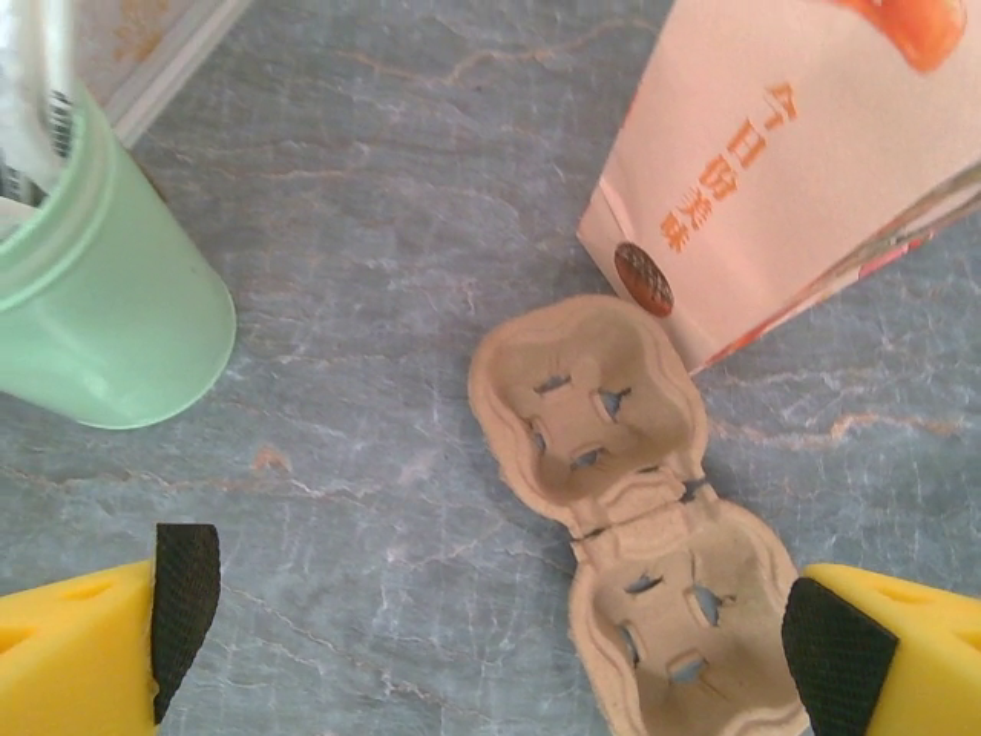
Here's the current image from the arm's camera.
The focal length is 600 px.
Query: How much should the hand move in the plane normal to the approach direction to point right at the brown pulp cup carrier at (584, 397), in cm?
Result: Shift 5.1 cm right and 8.7 cm down.
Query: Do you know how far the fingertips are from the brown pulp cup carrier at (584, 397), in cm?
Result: Roughly 24.6 cm.
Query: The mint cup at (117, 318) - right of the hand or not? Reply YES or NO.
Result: NO
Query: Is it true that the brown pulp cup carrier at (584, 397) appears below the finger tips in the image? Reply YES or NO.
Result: NO.
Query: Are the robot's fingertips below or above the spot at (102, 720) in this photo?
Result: The robot's fingertips appear above the spot at (102, 720) in the photo.
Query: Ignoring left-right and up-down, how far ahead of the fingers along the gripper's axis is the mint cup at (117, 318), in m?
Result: 0.143 m or so.
